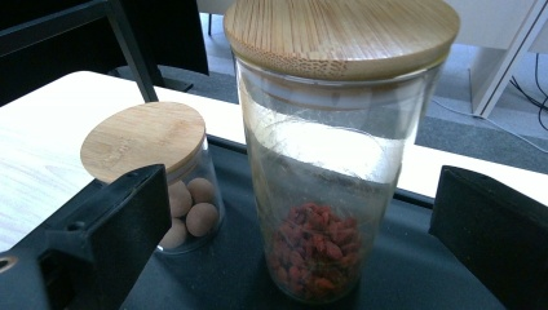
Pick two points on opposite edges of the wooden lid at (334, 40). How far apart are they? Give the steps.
Physical span ≈ 5.6 cm
Endpoints: (229, 40), (453, 40)
Span in the image = 453 - 229 = 224 px
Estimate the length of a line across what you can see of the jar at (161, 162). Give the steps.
Physical span ≈ 10.2 cm
Endpoints: (117, 113), (218, 227)
Span in the image = √((218 - 117)² + (227 - 113)²) = 152 px
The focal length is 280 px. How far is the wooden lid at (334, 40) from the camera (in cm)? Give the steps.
Depth = focal length · physical span / span in the image = 280 · 5.6 / 224 = 7.0 cm
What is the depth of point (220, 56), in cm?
187.7
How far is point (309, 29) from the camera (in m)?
0.074
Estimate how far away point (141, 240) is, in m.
0.076
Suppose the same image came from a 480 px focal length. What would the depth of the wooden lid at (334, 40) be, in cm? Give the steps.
Depth = focal length · physical span / span in the image = 480 · 5.6 / 224 = 12.0 cm
